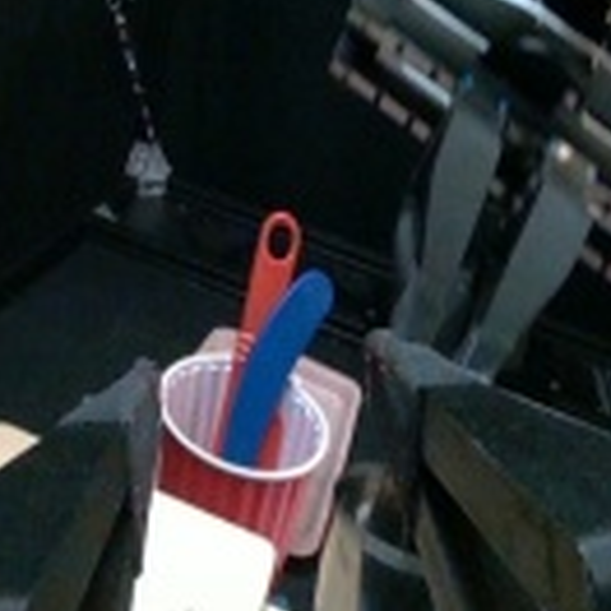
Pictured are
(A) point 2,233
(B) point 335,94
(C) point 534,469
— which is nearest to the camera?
(C) point 534,469

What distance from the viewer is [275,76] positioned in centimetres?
87.0

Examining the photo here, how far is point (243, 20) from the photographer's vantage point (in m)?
0.854

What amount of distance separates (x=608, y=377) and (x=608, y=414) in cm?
7.4

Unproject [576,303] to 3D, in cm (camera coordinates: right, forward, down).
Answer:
(33.6, 92.8, -0.3)

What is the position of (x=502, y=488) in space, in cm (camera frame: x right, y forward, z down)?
(2.4, 9.4, 1.7)

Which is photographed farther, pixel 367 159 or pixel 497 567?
pixel 367 159

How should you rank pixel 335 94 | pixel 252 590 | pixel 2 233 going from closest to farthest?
pixel 252 590
pixel 2 233
pixel 335 94

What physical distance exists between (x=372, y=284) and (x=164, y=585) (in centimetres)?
60.0

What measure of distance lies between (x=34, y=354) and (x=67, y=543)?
557mm

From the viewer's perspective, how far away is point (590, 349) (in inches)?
35.99

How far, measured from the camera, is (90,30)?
70.8 centimetres

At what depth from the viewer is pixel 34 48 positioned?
62.2cm

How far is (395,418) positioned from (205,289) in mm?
644

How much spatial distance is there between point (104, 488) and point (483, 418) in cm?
5.5

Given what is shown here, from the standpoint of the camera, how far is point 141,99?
0.846 metres

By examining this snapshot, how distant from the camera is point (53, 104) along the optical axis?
67.3 cm

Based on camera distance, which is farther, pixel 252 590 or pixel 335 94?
pixel 335 94

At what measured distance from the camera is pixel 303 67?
2.833ft

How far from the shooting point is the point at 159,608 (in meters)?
0.284

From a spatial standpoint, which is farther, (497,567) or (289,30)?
(289,30)

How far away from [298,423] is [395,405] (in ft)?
0.957

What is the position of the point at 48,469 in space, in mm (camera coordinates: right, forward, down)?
(-36, 98, 17)
